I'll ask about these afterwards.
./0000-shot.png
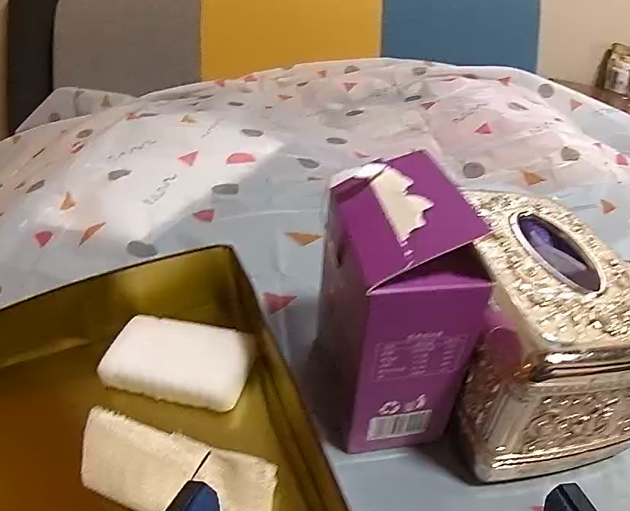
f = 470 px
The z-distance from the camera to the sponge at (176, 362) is twenty-eight centimetres.
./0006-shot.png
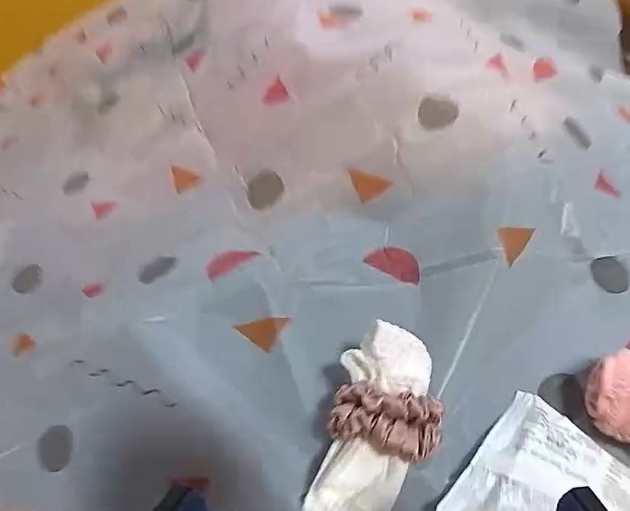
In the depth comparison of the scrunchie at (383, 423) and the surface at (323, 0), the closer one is the scrunchie at (383, 423).
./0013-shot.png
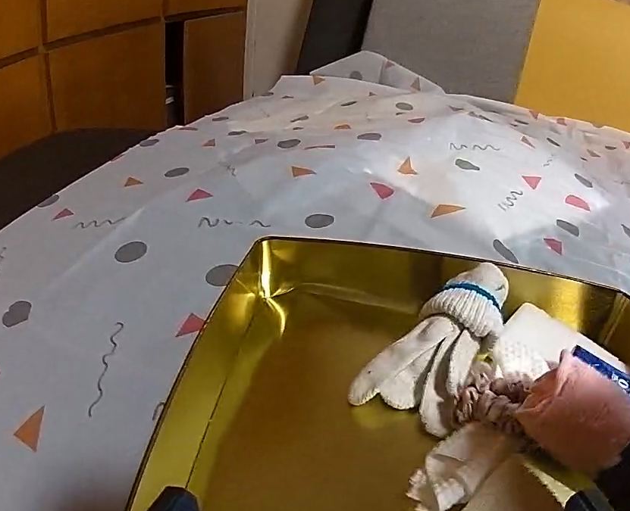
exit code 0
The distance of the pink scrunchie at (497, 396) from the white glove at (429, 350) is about six centimetres.
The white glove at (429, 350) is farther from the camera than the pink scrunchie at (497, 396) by five centimetres.
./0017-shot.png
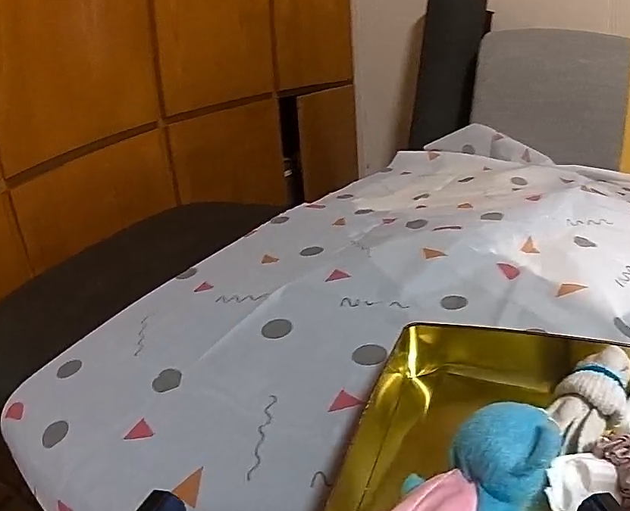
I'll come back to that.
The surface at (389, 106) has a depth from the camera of one hundred fifty-one centimetres.
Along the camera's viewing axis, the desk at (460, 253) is fifty-three centimetres out.
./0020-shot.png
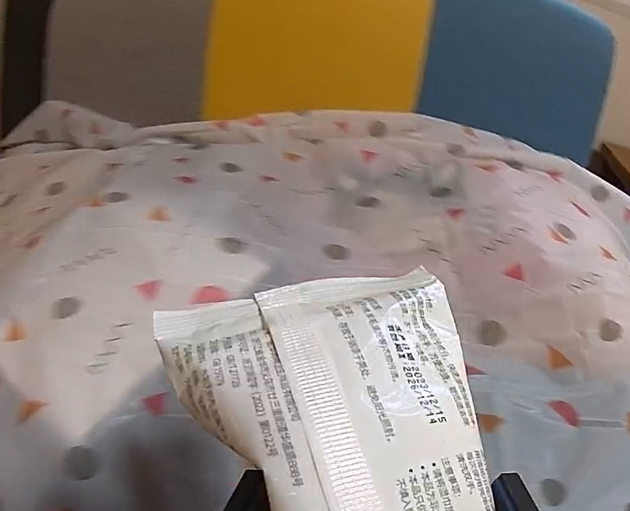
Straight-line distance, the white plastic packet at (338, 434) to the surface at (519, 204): fifty-seven centimetres.
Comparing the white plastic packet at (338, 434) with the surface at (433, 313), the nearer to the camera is the white plastic packet at (338, 434).
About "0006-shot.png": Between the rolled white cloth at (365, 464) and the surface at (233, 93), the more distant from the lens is the surface at (233, 93).
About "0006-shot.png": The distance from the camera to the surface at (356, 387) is twenty-one centimetres.
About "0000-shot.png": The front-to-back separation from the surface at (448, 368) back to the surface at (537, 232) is five centimetres.
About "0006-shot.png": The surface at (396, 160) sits thirty-two centimetres from the camera.
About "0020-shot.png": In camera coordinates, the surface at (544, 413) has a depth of forty centimetres.
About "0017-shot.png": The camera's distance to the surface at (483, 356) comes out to thirty-four centimetres.
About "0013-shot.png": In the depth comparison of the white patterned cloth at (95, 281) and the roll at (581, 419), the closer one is the roll.
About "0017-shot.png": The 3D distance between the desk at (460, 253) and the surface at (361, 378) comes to twenty-three centimetres.
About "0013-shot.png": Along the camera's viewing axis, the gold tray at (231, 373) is twenty-eight centimetres out.
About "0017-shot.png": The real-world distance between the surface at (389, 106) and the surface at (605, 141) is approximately seventy-eight centimetres.
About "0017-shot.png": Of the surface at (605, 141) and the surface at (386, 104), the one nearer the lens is the surface at (605, 141).
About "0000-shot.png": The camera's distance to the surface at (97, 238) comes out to forty-four centimetres.
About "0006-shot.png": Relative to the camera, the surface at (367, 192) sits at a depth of thirty-three centimetres.
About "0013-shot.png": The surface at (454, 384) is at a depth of twenty-four centimetres.
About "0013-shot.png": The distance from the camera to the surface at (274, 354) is thirty centimetres.
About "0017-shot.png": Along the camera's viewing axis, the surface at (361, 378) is thirty-seven centimetres out.
